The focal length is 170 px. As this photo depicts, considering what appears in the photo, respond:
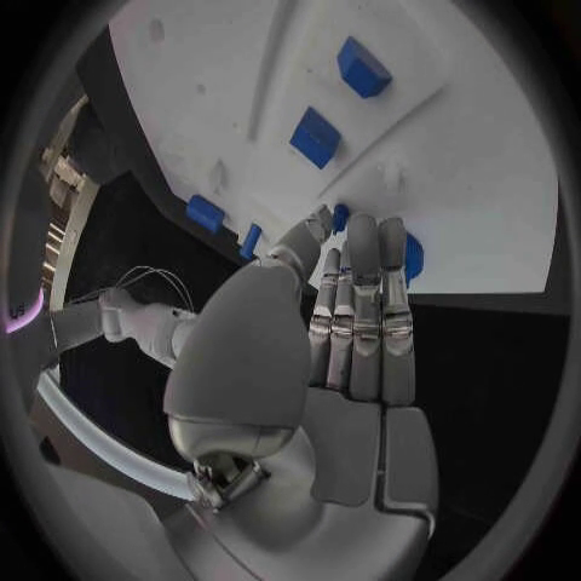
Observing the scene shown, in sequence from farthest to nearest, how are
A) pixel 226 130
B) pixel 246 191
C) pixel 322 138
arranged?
pixel 246 191
pixel 226 130
pixel 322 138

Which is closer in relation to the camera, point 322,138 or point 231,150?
point 322,138

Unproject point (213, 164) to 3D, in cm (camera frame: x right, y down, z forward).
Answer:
(-8.0, -10.2, 13.7)

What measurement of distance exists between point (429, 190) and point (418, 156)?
2.1 cm

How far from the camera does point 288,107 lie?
70 mm

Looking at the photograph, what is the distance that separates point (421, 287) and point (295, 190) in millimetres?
166

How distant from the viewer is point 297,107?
0.07 m

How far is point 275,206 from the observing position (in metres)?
0.17

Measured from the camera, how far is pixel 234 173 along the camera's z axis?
0.15 metres

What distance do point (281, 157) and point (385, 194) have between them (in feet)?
0.26

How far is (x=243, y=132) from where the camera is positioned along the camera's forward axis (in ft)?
0.31

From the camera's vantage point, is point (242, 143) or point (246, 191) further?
point (246, 191)

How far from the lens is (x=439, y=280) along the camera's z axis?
13.1 cm

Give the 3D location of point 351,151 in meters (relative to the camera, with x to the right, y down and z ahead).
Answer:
(0.033, -0.063, 0.078)

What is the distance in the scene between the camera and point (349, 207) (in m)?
0.12

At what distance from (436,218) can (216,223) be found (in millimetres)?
272

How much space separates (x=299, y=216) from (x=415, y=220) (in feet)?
0.36

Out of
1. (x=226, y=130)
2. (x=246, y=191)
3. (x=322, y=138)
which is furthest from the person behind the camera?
(x=246, y=191)

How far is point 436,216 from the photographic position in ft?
0.28

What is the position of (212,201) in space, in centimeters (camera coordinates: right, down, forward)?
(-12.6, -11.2, 22.7)

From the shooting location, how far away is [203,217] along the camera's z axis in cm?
22.8

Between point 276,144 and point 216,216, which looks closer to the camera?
point 276,144

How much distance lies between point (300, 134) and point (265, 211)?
0.13 m
